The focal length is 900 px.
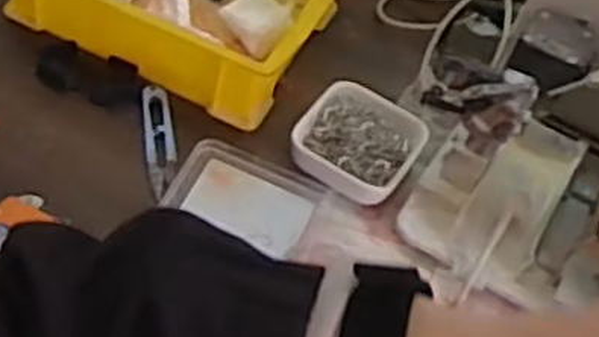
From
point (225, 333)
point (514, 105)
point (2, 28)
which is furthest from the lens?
point (2, 28)

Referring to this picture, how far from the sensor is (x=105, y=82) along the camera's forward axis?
0.681 metres

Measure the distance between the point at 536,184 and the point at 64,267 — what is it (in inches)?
16.75

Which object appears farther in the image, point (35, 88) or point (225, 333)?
point (35, 88)

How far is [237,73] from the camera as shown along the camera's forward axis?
64.6 centimetres

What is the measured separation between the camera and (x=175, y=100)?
2.227 feet

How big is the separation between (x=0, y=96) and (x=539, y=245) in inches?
15.70

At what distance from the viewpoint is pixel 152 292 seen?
12.46 inches

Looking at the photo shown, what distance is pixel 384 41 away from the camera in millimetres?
773

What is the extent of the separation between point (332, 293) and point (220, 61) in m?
0.353

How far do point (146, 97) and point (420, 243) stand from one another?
8.92 inches

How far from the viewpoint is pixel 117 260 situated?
0.331m

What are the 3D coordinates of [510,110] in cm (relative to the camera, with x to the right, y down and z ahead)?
(12.3, -3.5, 55.9)

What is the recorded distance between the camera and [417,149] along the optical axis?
2.202 ft

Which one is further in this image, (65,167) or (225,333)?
(65,167)

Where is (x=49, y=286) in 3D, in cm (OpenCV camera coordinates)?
(-9.1, 4.3, 32.2)

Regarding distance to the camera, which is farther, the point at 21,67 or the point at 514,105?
the point at 21,67

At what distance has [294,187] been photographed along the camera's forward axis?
2.165 feet

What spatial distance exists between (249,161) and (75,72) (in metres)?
0.155

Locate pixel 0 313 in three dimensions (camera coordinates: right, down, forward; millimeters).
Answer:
(-110, 54, 322)

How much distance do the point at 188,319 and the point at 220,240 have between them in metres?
0.041

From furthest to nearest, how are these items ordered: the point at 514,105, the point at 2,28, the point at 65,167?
the point at 2,28, the point at 65,167, the point at 514,105

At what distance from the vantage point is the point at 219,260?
336 millimetres
